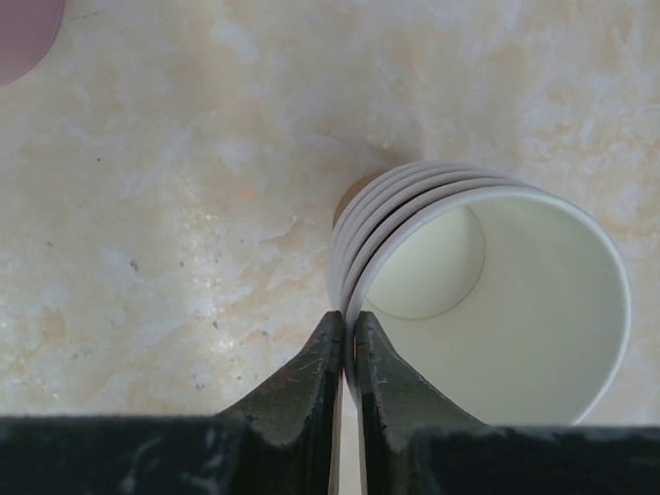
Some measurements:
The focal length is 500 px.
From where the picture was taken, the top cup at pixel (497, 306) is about 20.5cm away.
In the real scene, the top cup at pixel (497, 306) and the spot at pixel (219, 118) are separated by 17.4cm, point to point.
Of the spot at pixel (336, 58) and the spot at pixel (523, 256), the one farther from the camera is the spot at pixel (336, 58).
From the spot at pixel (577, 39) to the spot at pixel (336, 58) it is 14.3cm.
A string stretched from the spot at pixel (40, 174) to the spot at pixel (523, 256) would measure 24.4cm.
